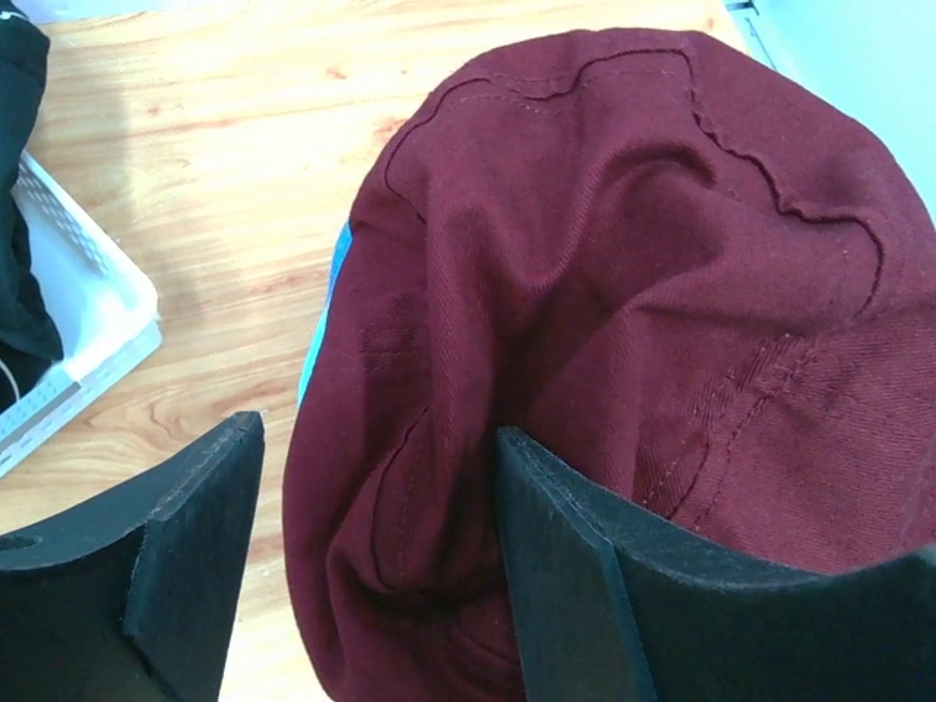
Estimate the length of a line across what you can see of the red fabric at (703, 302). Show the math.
Physical span ≈ 13.9 cm
Edges: (289, 453), (928, 221)
Span in pixels = √((928 - 289)² + (453 - 221)²) = 680 px
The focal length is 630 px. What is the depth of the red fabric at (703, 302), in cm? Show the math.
Depth = focal length · physical span / span in pixels = 630 · 13.9 / 680 = 12.9 cm
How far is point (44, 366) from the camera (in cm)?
39.6
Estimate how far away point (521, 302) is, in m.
0.12
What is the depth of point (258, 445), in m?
0.15
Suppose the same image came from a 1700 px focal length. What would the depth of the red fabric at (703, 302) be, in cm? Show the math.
Depth = focal length · physical span / span in pixels = 1700 · 13.9 / 680 = 34.8 cm
